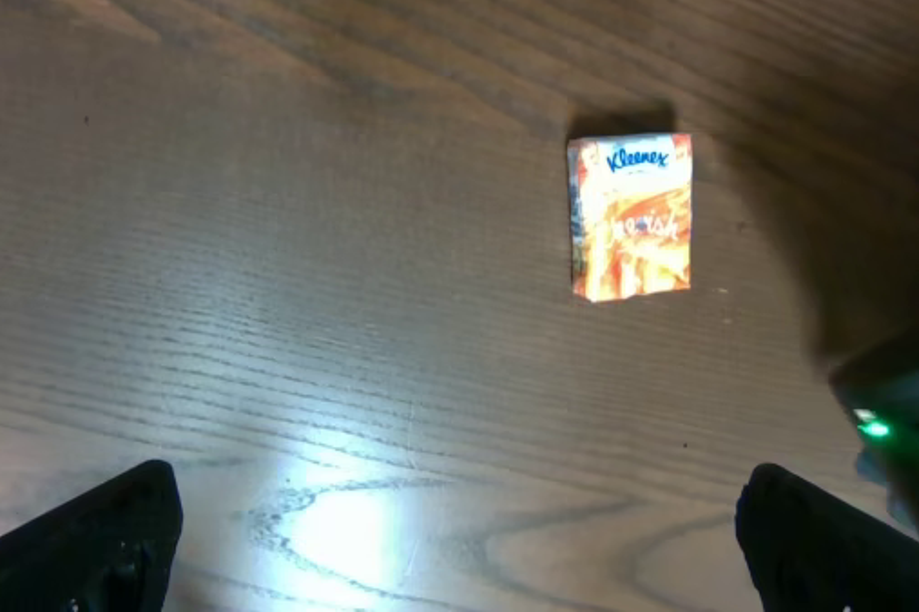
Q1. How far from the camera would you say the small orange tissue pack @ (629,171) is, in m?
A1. 0.261 metres

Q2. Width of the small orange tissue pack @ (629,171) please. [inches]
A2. 2.2 inches

